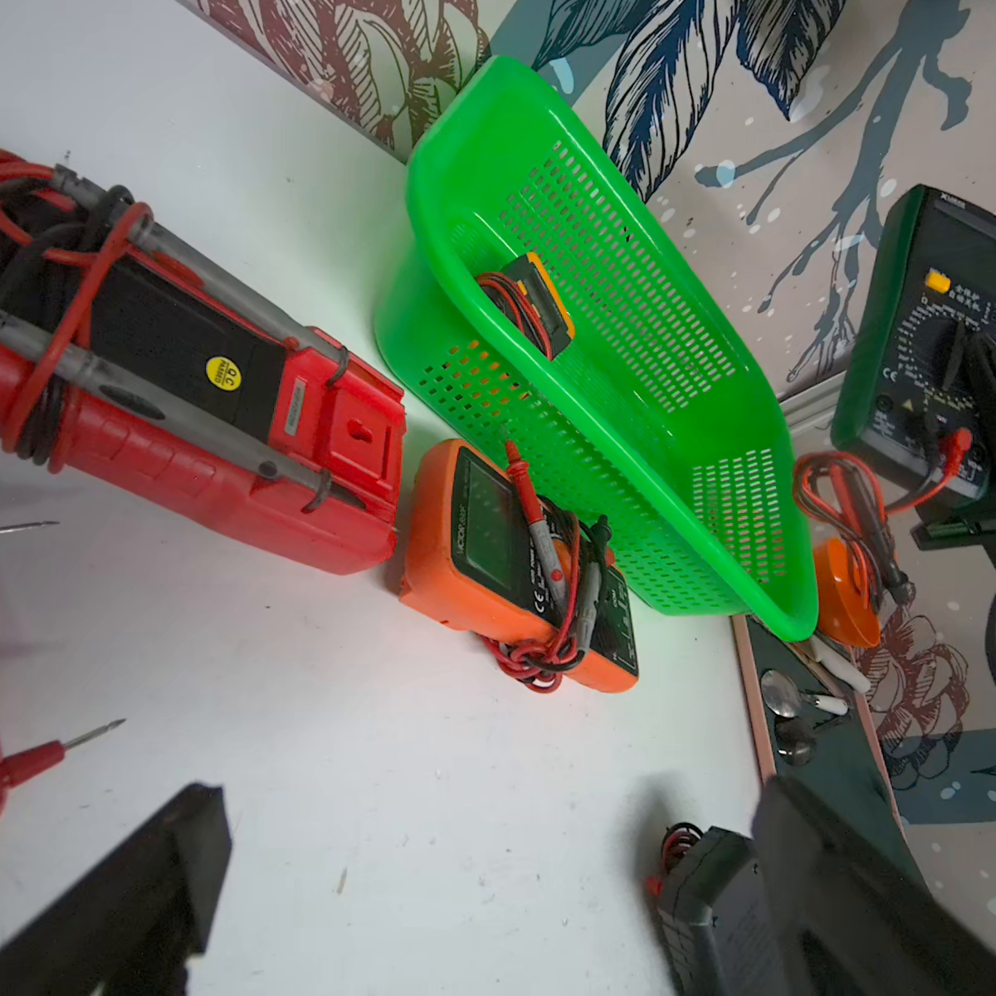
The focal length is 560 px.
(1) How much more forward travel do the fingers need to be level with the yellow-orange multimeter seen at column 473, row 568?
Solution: Approx. 144mm.
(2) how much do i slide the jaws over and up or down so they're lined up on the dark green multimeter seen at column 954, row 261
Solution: About 266mm right and 51mm up.
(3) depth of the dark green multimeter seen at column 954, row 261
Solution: I'd estimate 321mm.
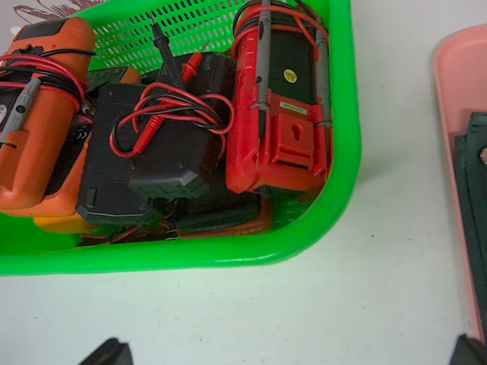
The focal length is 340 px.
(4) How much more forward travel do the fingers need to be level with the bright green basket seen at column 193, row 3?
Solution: Approx. 314mm.
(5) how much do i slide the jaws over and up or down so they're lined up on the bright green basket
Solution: About 100mm left and 69mm up.
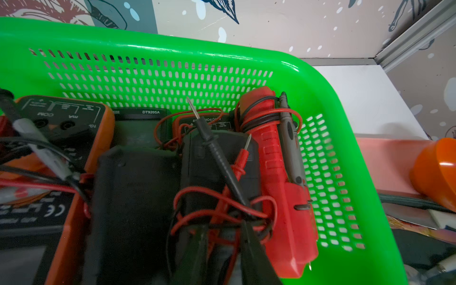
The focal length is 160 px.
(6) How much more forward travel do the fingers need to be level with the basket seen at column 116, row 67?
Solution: Approx. 120mm.
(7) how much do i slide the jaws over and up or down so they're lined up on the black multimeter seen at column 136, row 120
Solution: About 107mm left and 20mm up.
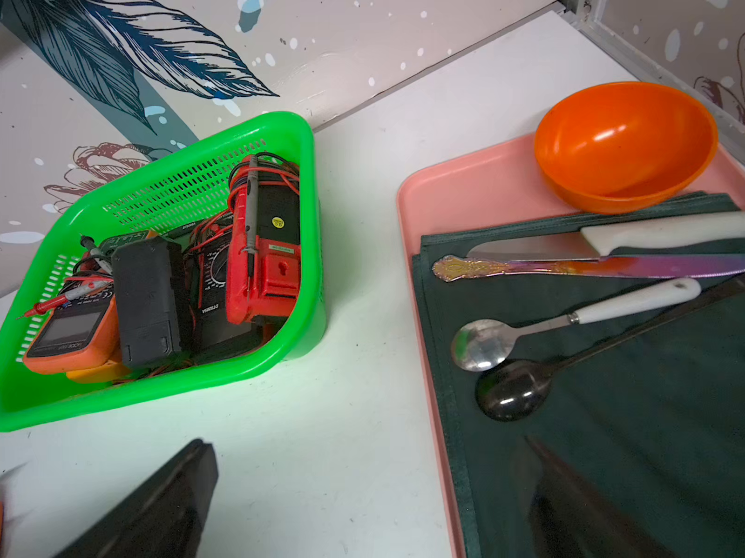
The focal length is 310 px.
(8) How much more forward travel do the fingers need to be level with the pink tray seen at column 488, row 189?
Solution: Approx. 266mm.
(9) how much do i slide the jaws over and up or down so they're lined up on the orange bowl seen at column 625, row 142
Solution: About 217mm right and 65mm up.
